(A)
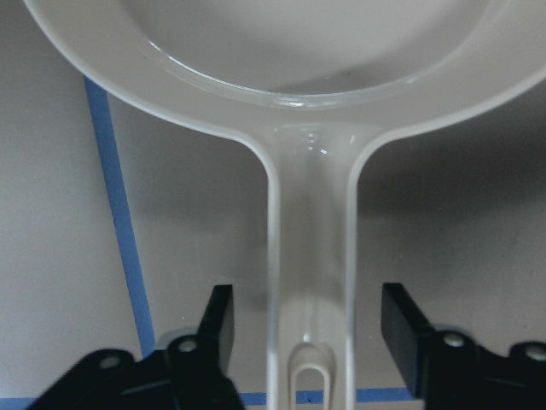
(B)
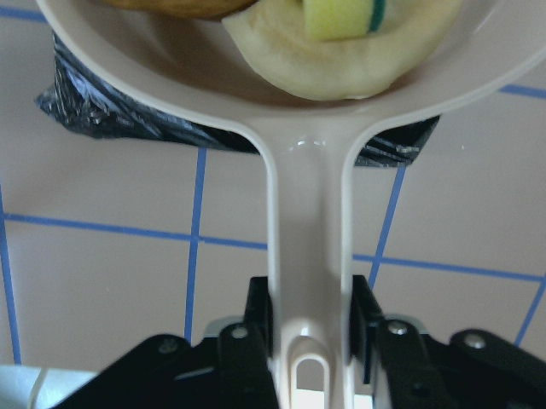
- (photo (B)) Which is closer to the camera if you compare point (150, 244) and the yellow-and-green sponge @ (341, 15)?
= yellow-and-green sponge @ (341, 15)
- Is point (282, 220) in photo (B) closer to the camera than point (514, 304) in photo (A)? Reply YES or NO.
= YES
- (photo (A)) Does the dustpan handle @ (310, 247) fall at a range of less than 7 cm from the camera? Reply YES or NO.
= NO
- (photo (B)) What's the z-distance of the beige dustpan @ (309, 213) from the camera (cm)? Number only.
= 15.8
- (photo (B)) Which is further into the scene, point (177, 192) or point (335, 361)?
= point (177, 192)
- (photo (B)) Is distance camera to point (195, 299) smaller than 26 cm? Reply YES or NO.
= NO
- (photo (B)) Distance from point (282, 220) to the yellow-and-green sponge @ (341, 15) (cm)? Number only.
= 9.7
